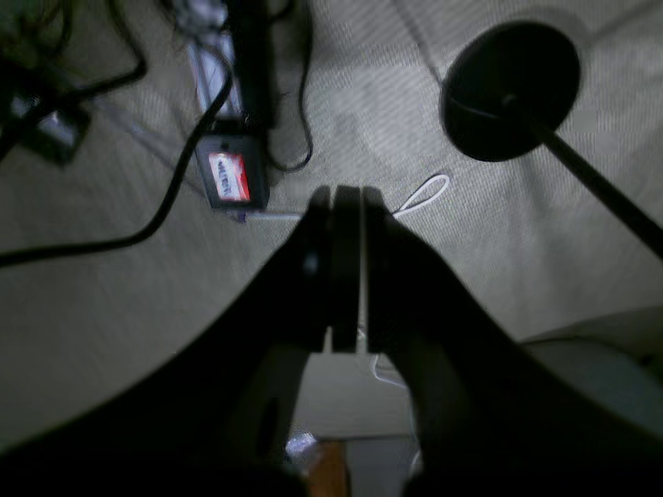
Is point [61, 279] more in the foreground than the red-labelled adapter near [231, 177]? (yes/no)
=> no
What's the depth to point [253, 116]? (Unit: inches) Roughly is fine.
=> about 23 inches
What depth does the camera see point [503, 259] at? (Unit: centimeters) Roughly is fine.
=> about 87 centimeters
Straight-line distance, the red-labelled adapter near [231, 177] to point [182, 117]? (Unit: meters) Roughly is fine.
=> about 0.14 meters
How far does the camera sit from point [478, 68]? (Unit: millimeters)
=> about 571 millimeters
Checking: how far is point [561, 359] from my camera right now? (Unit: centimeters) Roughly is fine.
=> about 104 centimeters
